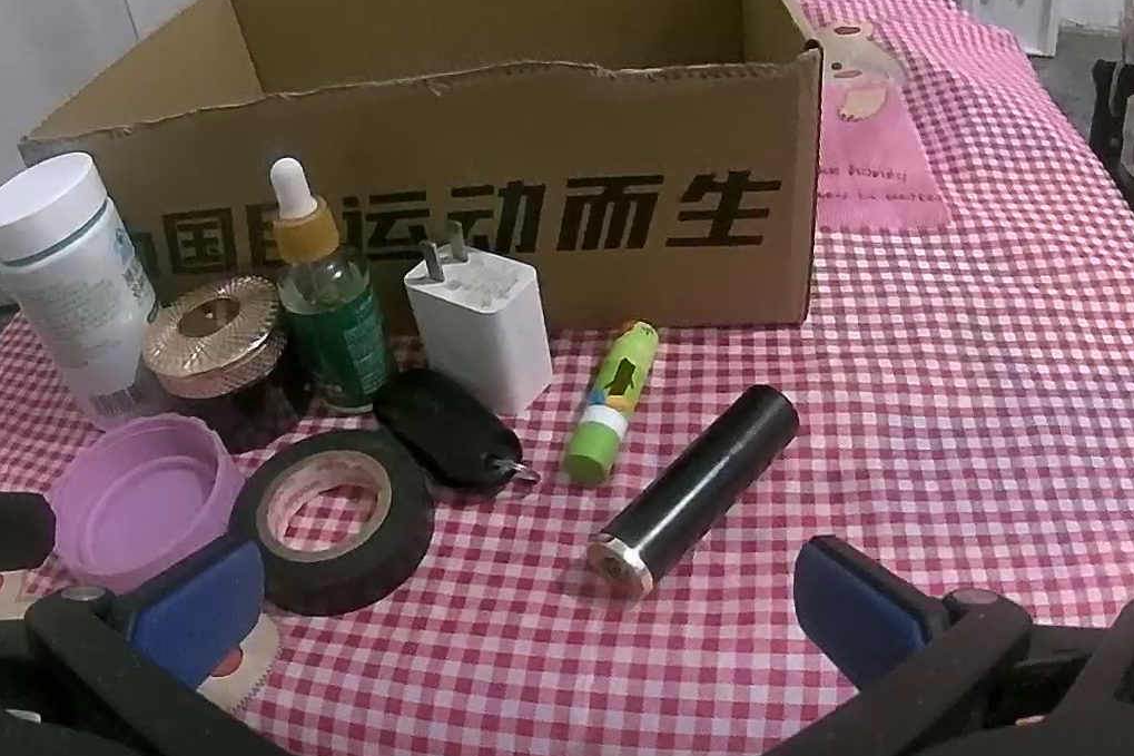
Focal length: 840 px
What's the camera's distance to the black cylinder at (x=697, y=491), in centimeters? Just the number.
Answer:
24.2
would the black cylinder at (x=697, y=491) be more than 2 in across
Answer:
No.
